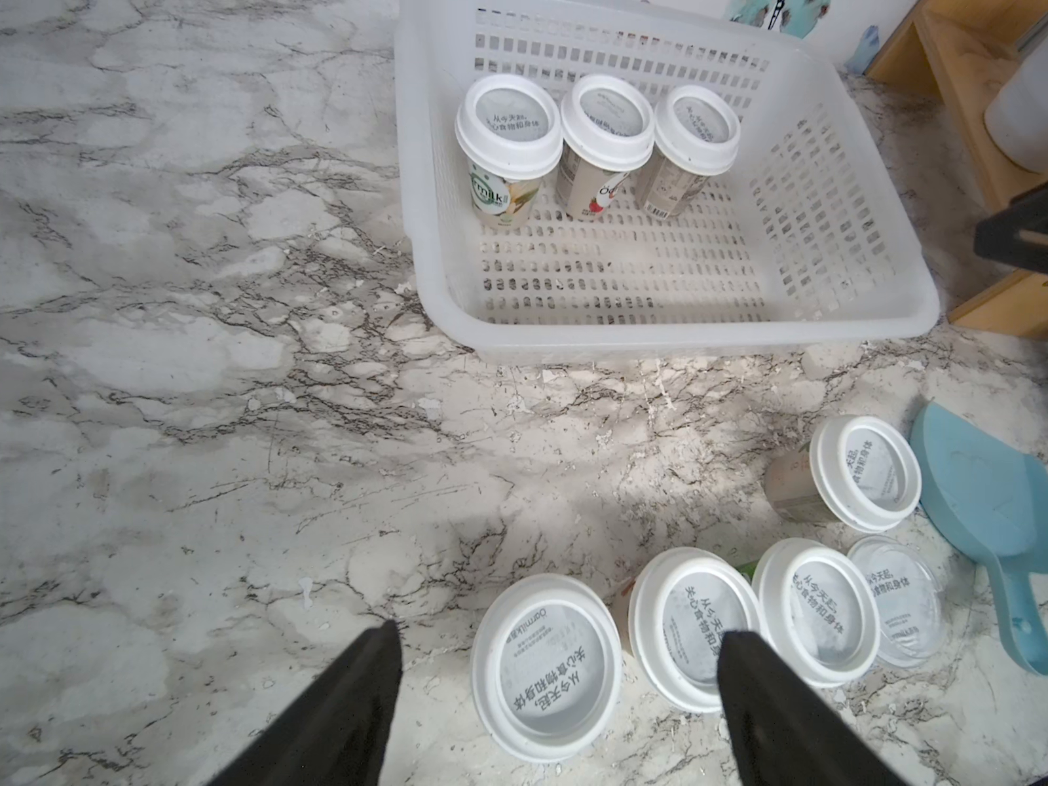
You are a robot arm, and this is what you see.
Input: In the picture, does the path from the yogurt jar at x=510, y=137 to the white basket at x=785, y=260 go down or up?
Output: down
Input: In the picture, would the yogurt jar be moved right or left to get to the white basket at x=785, y=260?
Output: right
Input: Is the yogurt jar wider than a width of 4 cm? Return a boolean.
Output: true
